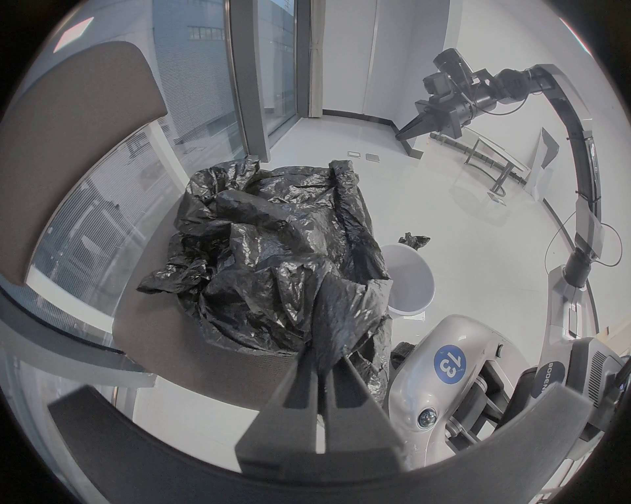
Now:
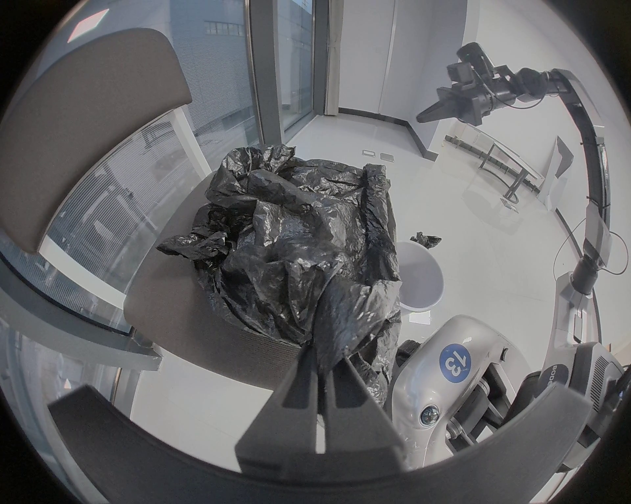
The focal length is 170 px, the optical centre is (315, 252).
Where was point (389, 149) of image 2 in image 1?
[375, 149]
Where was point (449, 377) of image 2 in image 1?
[444, 379]
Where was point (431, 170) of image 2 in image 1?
[417, 168]
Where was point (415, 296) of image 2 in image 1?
[406, 298]
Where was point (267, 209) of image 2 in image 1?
[242, 231]
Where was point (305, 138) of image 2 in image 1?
[289, 142]
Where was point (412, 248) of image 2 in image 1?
[400, 250]
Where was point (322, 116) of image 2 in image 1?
[306, 119]
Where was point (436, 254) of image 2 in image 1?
[424, 254]
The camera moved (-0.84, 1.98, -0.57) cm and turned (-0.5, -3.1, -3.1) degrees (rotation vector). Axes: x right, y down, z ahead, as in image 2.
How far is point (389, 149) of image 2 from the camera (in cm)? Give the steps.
Match in image 1: (375, 149)
Lens distortion: too large to triangulate
Depth by eye ≈ 143.0 cm
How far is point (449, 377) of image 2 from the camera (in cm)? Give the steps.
Match in image 1: (444, 379)
Lens distortion: too large to triangulate
Depth by eye ≈ 26.7 cm
